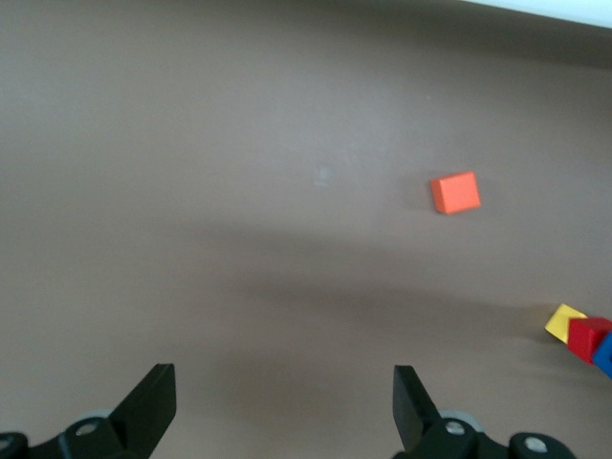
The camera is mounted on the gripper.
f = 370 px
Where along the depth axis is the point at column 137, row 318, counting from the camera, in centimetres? The depth is 62.1 cm.
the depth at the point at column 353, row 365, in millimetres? It's roughly 616 mm from the lens.
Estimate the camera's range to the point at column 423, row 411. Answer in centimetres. Around 11.5 cm.
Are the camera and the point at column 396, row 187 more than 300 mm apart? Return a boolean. True
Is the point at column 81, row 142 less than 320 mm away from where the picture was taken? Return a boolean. False
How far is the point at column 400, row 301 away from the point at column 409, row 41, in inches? Straight line: 15.5 in.
